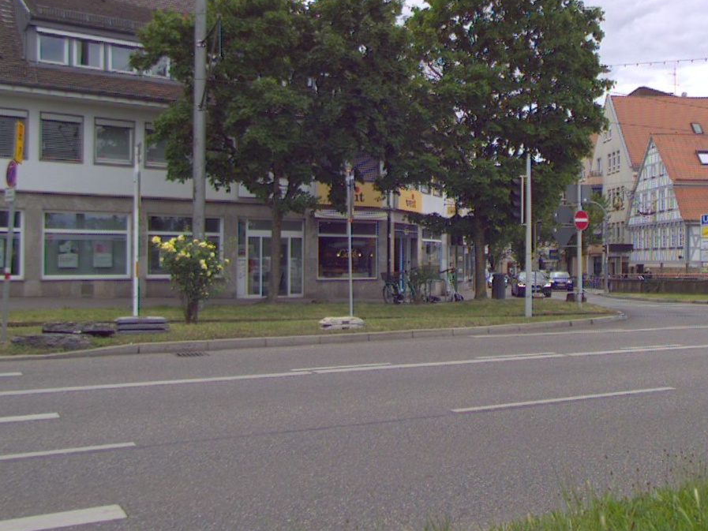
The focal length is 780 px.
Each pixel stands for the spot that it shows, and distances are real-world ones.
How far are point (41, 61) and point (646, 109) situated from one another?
200ft

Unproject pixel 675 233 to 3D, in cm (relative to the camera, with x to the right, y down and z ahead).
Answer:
(2373, -225, 5607)

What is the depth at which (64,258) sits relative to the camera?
26007mm

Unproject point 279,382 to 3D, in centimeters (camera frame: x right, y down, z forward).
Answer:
(-82, 124, 868)

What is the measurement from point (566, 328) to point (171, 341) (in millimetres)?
7687

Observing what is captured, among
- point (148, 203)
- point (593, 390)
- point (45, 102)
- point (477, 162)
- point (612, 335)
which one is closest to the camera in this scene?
point (593, 390)

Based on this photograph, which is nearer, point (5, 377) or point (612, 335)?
point (5, 377)

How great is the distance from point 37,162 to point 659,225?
157 ft

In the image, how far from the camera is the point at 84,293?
24.9 m

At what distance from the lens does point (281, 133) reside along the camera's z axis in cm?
2108

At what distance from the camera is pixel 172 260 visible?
1539cm

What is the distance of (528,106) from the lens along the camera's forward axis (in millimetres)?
28168

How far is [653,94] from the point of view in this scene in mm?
73919

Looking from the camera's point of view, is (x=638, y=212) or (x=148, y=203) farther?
(x=638, y=212)

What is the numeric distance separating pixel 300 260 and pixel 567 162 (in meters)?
10.9

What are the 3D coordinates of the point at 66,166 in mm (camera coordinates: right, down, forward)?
(-9255, -3090, 25649)

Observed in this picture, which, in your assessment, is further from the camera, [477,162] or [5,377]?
[477,162]

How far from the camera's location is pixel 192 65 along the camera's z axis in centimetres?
2077

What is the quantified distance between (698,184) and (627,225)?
410 inches

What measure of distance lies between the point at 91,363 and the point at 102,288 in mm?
16726

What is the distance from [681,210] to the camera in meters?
54.4

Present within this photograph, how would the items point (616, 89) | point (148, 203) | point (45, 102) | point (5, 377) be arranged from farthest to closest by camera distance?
point (616, 89)
point (148, 203)
point (45, 102)
point (5, 377)

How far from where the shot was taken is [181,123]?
76.1 ft
